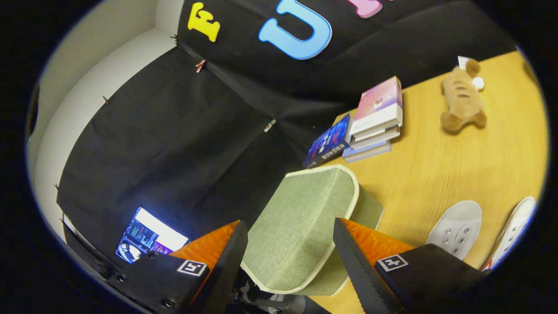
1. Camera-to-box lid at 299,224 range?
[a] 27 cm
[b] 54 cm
a
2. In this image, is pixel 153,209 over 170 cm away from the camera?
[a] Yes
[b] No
b
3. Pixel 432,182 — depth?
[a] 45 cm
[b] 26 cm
b
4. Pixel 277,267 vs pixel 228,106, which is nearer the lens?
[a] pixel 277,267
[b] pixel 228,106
a
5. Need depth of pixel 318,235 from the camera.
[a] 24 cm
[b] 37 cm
a
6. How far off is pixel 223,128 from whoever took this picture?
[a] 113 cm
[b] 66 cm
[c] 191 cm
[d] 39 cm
a
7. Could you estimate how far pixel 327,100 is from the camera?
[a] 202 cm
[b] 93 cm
b
